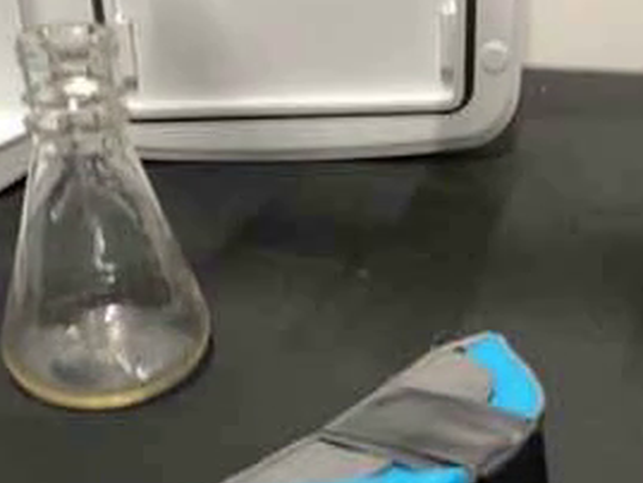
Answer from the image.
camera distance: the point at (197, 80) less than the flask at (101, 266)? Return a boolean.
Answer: False
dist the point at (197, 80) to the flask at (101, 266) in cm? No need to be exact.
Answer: 25 cm
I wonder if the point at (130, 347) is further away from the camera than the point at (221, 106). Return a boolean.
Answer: False
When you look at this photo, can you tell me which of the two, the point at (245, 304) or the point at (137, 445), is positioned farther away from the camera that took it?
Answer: The point at (245, 304)
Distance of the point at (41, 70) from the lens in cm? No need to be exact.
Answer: 37 cm
